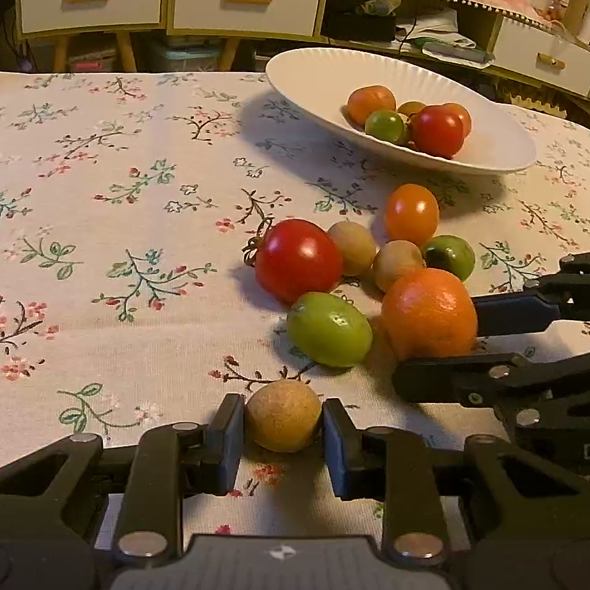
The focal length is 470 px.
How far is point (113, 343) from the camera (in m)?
0.18
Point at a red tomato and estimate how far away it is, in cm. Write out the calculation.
Pixel: (297, 260)
Endpoints: (255, 273), (336, 246)
Apparent size = sqrt((336 - 255)^2 + (273 - 246)^2) = 85 px
Real size: about 3.7 cm
Depth = focal length * real size / apparent size = 470 * 3.7 / 85 = 20.5 cm
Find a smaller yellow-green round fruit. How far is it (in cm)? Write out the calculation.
Pixel: (283, 410)
Endpoints: (283, 380), (283, 452)
Apparent size = 452 - 380 = 72 px
Real size: about 2.3 cm
Depth = focal length * real size / apparent size = 470 * 2.3 / 72 = 15.0 cm
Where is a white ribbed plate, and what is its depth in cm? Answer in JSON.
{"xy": [318, 79], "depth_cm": 34.2}
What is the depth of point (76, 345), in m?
0.17
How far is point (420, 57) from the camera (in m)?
1.10
